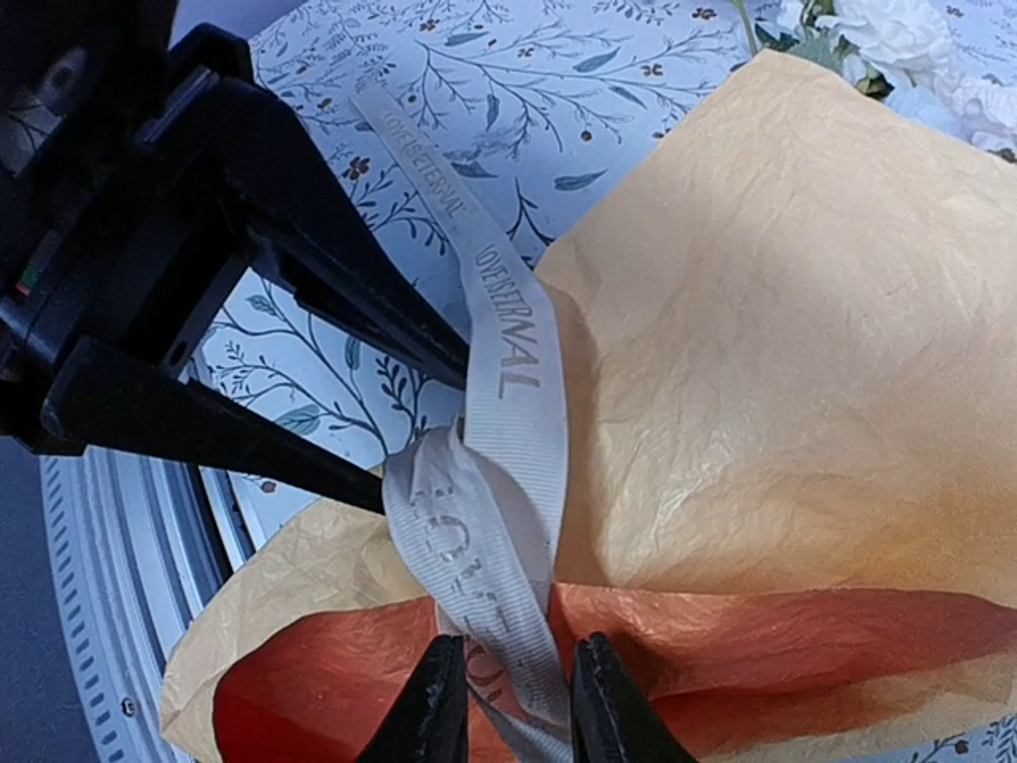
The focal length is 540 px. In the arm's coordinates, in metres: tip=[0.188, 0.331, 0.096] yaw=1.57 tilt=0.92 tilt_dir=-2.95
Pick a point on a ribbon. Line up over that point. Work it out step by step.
Ribbon: pixel (496, 541)
Where the gripper would land: (518, 654)
Offset right in the picture ≈ -0.003 m
Offset up in the picture ≈ 0.022 m
Picture right, in the arm's axes = (cos(yaw), sin(yaw)) = (cos(1.57), sin(1.57)) = (0.001, 1.000)
Picture up, in the arm's axes = (-sin(yaw), cos(yaw)) = (-1.000, 0.001)
Move = offset right × picture right + offset up × picture up = -0.003 × (0.001, 1.000) + 0.022 × (-1.000, 0.001) = (-0.022, -0.003) m
New position = tip + move = (0.188, 0.331) + (-0.022, -0.003) = (0.166, 0.328) m
Length of the move = √((-0.022)² + (-0.003)²) = 0.022 m
Lined up before the move (within 0.02 m)? 0.022 ≥ 0.02, so no
